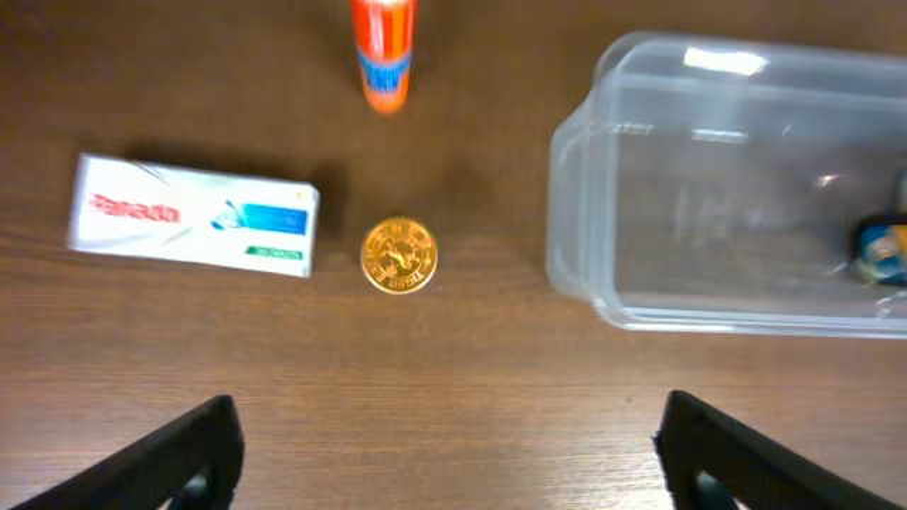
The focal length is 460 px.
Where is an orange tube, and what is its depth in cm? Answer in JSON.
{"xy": [383, 27], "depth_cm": 19.2}
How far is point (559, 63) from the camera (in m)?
0.304
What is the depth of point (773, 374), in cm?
32.1
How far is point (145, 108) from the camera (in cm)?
26.9
